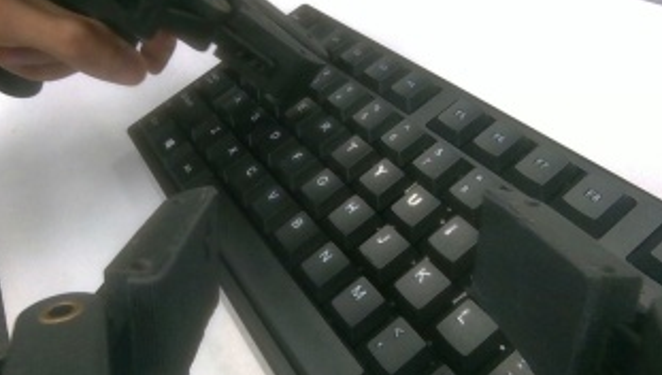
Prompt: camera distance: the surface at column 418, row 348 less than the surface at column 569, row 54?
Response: Yes.

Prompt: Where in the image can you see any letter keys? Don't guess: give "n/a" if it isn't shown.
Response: column 409, row 205

